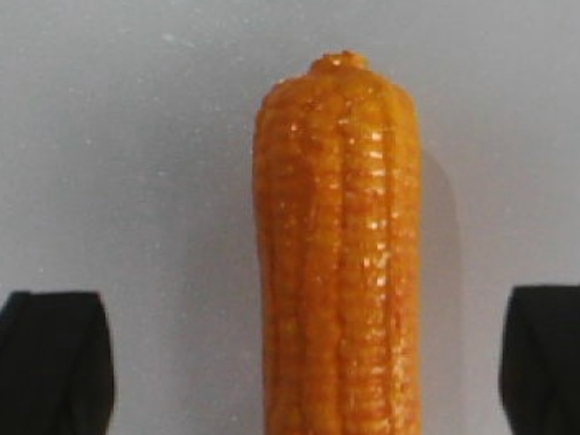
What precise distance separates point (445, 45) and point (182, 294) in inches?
4.32

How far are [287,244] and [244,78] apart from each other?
71mm

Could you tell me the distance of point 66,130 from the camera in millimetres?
258

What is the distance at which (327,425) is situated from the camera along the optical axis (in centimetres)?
19.9

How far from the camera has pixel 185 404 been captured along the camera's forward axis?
24.8 cm

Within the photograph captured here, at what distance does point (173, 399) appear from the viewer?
0.814 ft

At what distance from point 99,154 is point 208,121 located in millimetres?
36

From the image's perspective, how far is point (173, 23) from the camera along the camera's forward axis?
0.254 metres

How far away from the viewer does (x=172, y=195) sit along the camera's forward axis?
0.252m

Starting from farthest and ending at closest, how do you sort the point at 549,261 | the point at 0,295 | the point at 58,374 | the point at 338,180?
1. the point at 0,295
2. the point at 549,261
3. the point at 338,180
4. the point at 58,374

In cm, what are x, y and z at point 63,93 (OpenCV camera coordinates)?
(-7.3, -4.0, 25.9)

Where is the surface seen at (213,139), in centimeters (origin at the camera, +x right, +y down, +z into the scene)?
(-2.4, -2.4, 25.1)

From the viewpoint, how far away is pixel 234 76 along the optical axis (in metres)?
0.251

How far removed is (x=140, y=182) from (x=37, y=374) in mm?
162

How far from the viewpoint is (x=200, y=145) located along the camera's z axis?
0.251 m

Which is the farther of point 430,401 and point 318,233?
point 430,401

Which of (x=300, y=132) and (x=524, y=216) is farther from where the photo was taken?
(x=524, y=216)

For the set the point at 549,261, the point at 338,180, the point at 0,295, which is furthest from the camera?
the point at 0,295

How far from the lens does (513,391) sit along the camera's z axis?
0.113m

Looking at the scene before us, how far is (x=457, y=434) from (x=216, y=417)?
69 millimetres

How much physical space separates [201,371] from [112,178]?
2.56 inches

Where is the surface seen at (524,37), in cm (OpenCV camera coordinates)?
(7.0, -5.4, 23.8)
